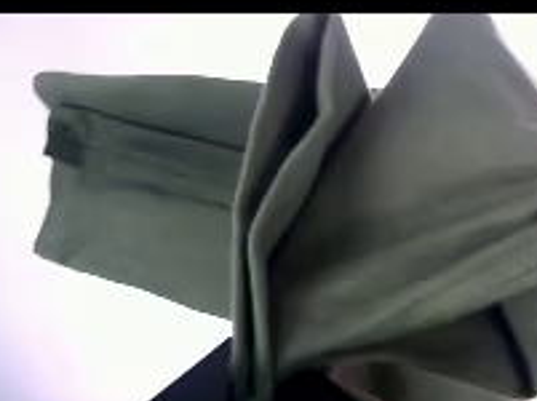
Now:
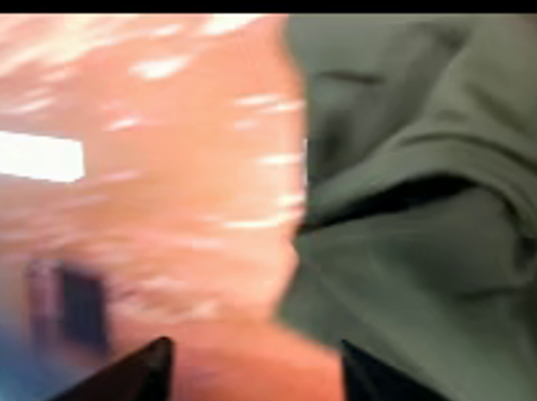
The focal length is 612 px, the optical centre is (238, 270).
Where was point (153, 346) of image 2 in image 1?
on the gripper
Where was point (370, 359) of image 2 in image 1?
on the gripper
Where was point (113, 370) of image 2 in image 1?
on the gripper
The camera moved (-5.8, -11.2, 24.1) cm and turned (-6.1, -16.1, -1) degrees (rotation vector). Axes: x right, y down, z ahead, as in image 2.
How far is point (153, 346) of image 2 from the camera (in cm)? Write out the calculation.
In image 1: it moves with the camera, so can't triangulate
Estimated depth ≈ 15.7 cm
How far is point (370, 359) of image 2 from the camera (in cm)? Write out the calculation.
In image 1: it moves with the camera, so can't triangulate
Estimated depth ≈ 14.8 cm
